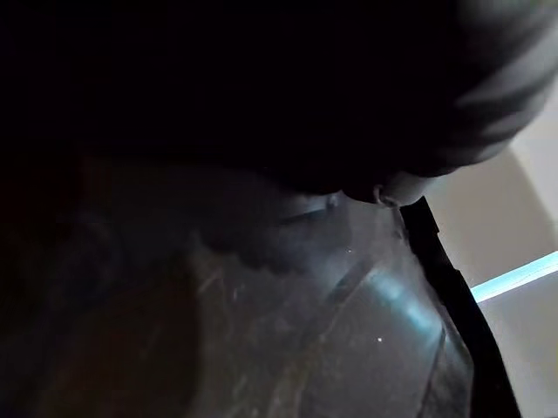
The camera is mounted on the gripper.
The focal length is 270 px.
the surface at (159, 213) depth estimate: 9 cm
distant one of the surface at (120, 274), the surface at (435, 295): The surface at (435, 295)
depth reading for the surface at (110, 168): 9 cm
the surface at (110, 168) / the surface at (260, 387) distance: 9 cm
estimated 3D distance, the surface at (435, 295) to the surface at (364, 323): 7 cm
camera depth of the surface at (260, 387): 9 cm
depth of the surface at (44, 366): 6 cm
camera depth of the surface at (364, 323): 13 cm
